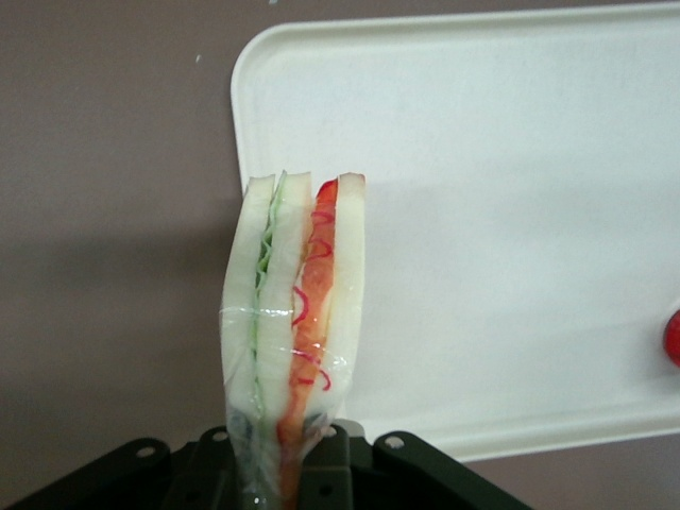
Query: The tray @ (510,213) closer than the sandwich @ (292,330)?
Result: No.
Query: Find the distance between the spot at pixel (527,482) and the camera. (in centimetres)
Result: Close to 28.1 cm.
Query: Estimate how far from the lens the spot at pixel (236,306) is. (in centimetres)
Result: It's 11.6 cm away.
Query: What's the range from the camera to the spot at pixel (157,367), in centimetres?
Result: The spot at pixel (157,367) sits about 24.7 cm away.
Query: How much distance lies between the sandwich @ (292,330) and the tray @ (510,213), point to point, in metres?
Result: It comes to 0.182 m.
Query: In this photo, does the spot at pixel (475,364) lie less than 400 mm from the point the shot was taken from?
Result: Yes.
